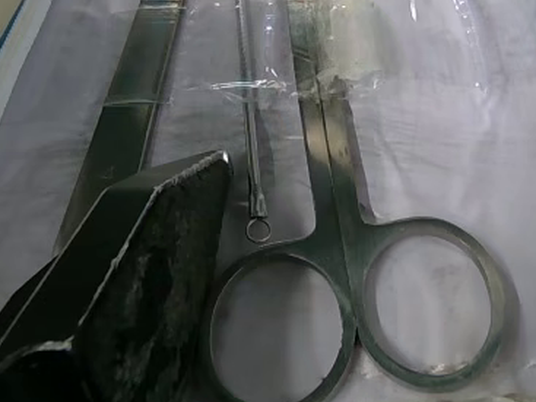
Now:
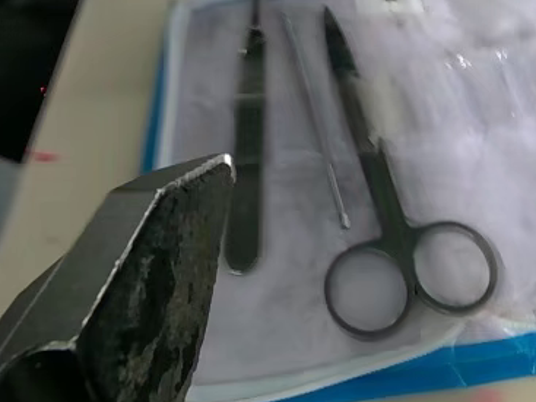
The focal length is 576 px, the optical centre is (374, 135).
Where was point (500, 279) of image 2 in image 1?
[508, 329]
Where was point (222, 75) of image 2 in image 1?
out of view
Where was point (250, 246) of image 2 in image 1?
hidden
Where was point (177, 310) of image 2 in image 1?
on the gripper
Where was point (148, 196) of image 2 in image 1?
on the gripper
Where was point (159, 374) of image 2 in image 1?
on the gripper
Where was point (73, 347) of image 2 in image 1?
on the gripper
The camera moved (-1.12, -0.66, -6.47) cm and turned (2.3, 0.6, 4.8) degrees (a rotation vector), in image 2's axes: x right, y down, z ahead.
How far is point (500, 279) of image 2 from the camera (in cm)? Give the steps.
In image 1: (508, 329)
Lens distortion: small
With the camera's turn undone = (508, 329) rotated by (-2.3, -0.6, -4.8) degrees = (520, 343)
Disparity in y = 343 - 279 = 64 px
Pixels from centre = 343 - 135 = 208 px
Depth = (focal length * move down - pixels from centre * move ahead) / disparity = (576 * (-0.66) - 208 * (-6.47)) / 64 = (-380.16 - (-1345.76)) / 64 = 965.6 / 64 = 15.1 cm
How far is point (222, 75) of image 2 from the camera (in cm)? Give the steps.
In image 1: out of view, so can't triangulate
Estimated depth ≈ 21.0 cm
